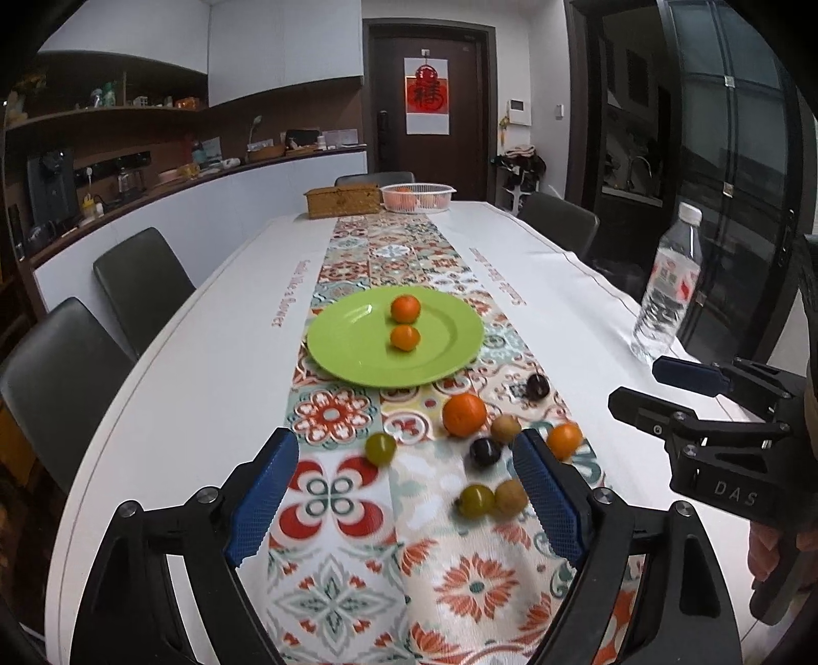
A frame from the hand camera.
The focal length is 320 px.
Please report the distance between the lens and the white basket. about 939 mm
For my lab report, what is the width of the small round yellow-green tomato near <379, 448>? about 26 mm
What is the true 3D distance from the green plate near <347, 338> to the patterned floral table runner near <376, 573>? about 282 mm
